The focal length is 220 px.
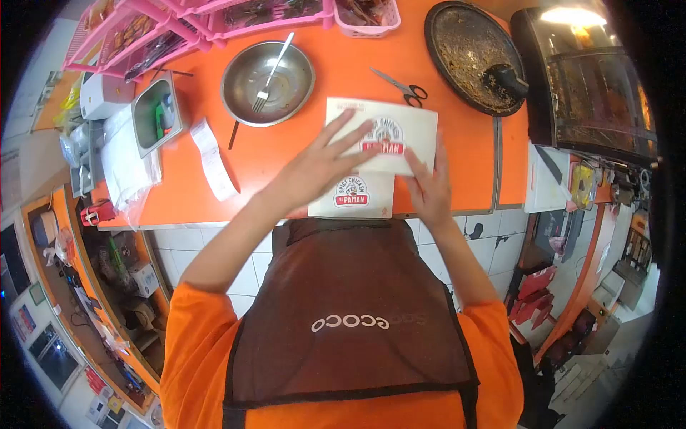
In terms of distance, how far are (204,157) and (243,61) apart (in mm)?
253

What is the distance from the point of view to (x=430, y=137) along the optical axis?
315 mm

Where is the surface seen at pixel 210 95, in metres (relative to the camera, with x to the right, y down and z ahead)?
(-0.314, -0.308, 0.449)

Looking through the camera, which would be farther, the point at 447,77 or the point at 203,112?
the point at 203,112

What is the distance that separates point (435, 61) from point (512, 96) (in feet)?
0.963

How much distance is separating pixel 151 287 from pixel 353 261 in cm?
201.1

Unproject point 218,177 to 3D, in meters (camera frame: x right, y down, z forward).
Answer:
(-0.273, -0.088, 0.479)

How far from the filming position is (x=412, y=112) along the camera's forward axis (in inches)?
11.96

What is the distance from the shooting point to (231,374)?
0.159m

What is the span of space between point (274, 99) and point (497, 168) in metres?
0.657

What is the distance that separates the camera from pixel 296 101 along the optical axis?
0.457 meters

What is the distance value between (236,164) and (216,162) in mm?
51

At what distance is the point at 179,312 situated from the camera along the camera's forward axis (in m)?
0.240

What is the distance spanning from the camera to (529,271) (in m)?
1.747

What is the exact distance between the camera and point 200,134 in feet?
1.510

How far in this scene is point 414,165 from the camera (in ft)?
1.075

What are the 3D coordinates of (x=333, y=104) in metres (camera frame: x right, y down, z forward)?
(0.004, -0.161, 0.297)

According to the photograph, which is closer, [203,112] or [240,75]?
[240,75]

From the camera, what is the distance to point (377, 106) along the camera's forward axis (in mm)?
303

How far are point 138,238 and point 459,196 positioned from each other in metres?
2.245
